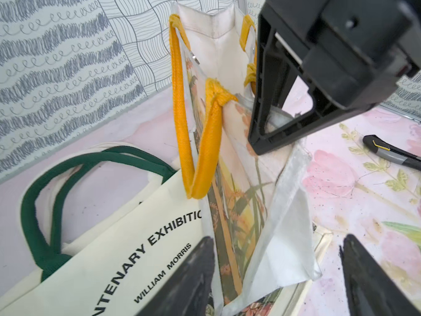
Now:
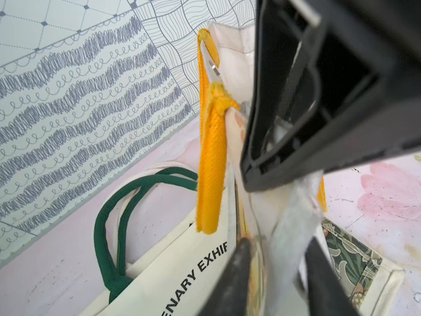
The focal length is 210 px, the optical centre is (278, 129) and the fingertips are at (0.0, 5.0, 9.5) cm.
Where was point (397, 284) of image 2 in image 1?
[326, 244]
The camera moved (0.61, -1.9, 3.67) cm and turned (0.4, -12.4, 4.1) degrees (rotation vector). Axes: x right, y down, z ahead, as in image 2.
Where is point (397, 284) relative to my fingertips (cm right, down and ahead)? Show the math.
Match in image 1: (326, 244)
Lens distortion: small
Corrected for the turn = (326, 244) rotated by (-0.4, 12.4, -4.1) degrees = (387, 250)
Shift in y = 250 - 284 = -34 px
Pixels from centre = 250 - 129 = 121 px
Depth = (focal length * move down - pixels from centre * move ahead) / shift = (210 * (-1.9) - 121 * 3.67) / (-34) = (-399 - 444.07) / (-34) = -843.07 / (-34) = 24.8 cm
Right of the camera: about 14.2 cm
Down from the camera: about 17.3 cm
Offset = (right, down, depth) - fingertips = (14.2, 17.3, 24.8) - (0.0, 5.0, 9.5) = (14.2, 12.3, 15.3) cm
Would the fingertips close on that exact spot? no
